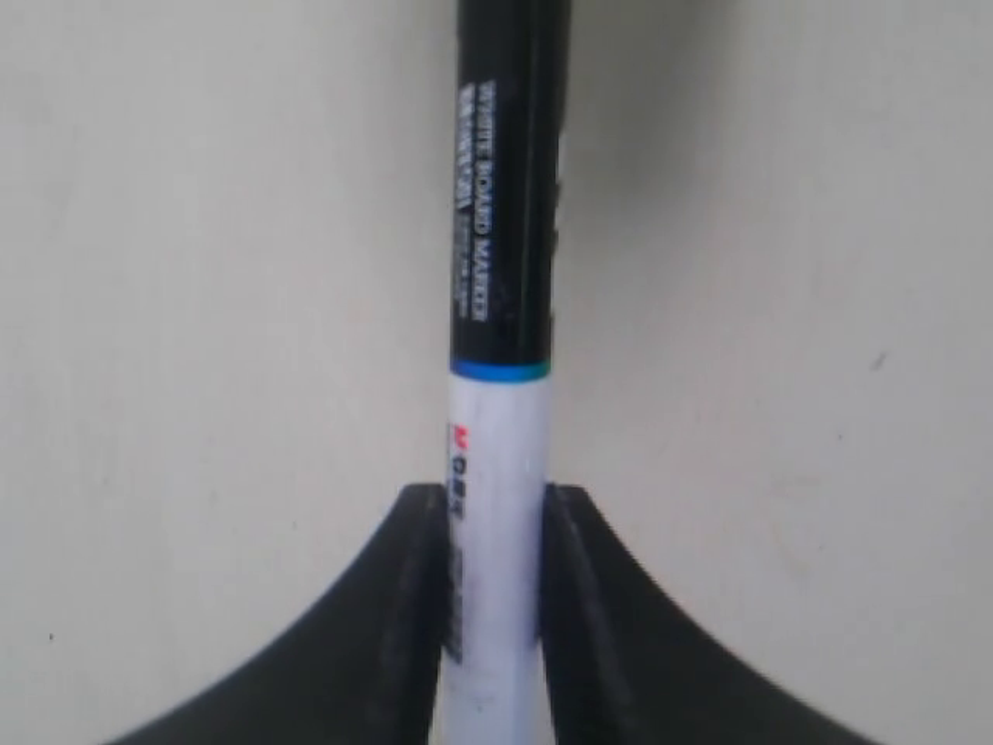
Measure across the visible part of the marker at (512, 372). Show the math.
Real span ≈ 1.3 cm
Edges: (451, 371), (550, 373)
Span in pixels = √((550 − 451)² + (373 − 371)²) = 99 px
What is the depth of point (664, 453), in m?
0.164
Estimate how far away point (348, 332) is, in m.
0.170
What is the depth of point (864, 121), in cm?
13.6
